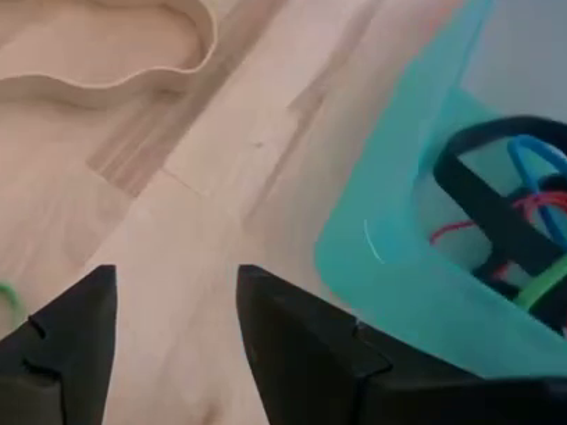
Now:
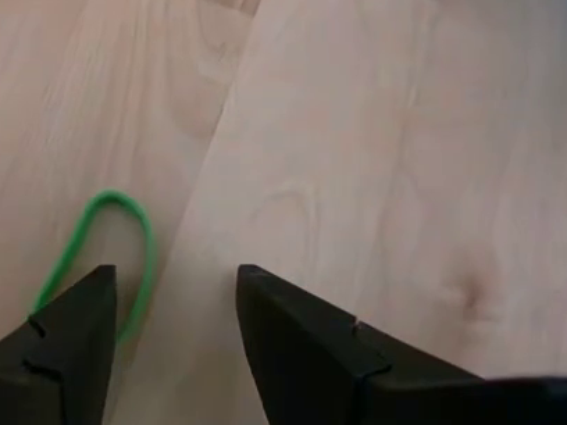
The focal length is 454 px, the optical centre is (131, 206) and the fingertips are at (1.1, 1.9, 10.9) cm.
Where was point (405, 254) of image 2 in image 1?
[178, 380]
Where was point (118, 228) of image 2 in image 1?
out of view
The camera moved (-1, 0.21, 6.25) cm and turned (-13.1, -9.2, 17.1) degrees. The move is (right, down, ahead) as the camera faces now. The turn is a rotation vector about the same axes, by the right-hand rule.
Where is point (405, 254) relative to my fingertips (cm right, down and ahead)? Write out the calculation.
Same point in image 1: (178, 380)
Lens distortion: small
Corrected for the turn = (178, 380) rotated by (13.1, 9.2, -17.1) degrees = (282, 243)
Disparity in x = 282 − 405 = -123 px
Pixels from centre = 282 − 131 = 151 px
Depth = (focal length × move right − pixels from centre × move ahead) ÷ disparity = (454 × (-1) − 151 × 6.25) ÷ (-123) = (-454 − 943.75) ÷ (-123) = -1397.75 ÷ (-123) = 11.4 cm
Right of the camera = (x − centre x) × depth ÷ focal length = (405 − 131) × 11.4 ÷ 454 = 6.9 cm
Down from the camera = (y − centre y) × depth ÷ focal length = (254 − 206) × 11.4 ÷ 454 = 1.2 cm
Offset = (right, down, depth) − fingertips = (6.9, 1.2, 11.4) − (1.1, 1.9, 10.9) = (5.8, -0.7, 0.5) cm
If I closed now, would that point be between the fingertips? no
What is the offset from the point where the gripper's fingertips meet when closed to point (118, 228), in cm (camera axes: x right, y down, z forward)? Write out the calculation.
Same point in image 1: out of view, so can't triangulate
Estimated depth ≈ 11.5 cm
Right of the camera = (x − centre x) × depth ÷ focal length = (118 − 131) × 11.5 ÷ 454 = -0.3 cm
Down from the camera = (y − centre y) × depth ÷ focal length = (228 − 206) × 11.5 ÷ 454 = 0.6 cm
Offset = (right, down, depth) − fingertips = (-0.3, 0.6, 11.5) − (1.1, 1.9, 10.9) = (-1.4, -1.3, 0.6) cm
If I closed now, would that point be between the fingertips? maybe
